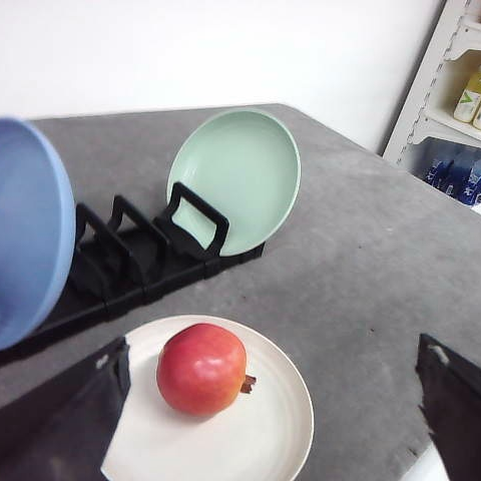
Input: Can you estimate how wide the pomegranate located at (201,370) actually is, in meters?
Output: Probably around 0.077 meters.
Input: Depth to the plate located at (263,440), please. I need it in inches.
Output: 16.5 inches or so.
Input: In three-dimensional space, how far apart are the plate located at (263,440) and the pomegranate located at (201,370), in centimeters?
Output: My estimate is 9.9 centimeters.
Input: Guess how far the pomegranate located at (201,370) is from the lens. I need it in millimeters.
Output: 380 millimeters or so.
